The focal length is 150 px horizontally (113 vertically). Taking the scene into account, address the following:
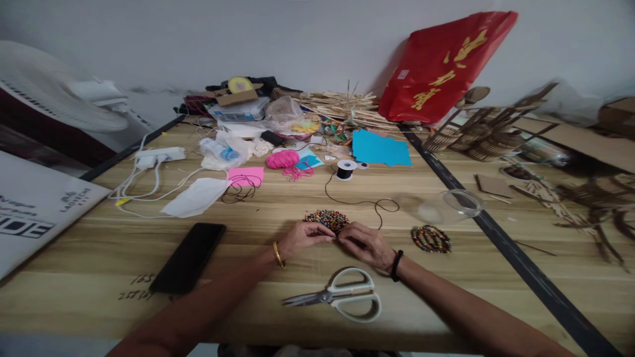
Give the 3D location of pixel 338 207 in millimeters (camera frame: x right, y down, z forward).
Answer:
(74, 94, 424)

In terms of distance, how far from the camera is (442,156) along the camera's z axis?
606 millimetres

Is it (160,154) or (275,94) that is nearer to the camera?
(160,154)

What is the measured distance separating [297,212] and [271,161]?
0.787 ft

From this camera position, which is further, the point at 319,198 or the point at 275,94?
the point at 275,94

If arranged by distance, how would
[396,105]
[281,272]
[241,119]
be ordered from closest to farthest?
[281,272], [241,119], [396,105]

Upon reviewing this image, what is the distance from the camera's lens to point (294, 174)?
0.516 m

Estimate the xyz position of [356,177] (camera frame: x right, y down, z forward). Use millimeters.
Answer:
(151, -18, 511)

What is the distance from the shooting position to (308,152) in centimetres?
60.7

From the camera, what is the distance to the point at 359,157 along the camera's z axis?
1.907 feet

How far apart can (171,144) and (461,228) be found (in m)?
1.059

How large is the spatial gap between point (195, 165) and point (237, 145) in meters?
0.185

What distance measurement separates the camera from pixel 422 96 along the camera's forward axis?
696 mm

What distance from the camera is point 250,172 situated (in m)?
0.523

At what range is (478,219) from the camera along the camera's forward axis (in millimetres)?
404

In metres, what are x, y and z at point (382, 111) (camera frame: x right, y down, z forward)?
(0.366, -0.471, 0.785)

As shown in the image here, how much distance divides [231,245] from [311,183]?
0.294 m

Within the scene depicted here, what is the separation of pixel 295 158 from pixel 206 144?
327 mm

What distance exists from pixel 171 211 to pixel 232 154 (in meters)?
0.276

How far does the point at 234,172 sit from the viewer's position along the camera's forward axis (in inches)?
20.38

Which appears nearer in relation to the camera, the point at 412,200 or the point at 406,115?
the point at 412,200

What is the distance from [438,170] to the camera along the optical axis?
544mm

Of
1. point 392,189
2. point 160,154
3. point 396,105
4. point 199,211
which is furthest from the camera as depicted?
point 396,105
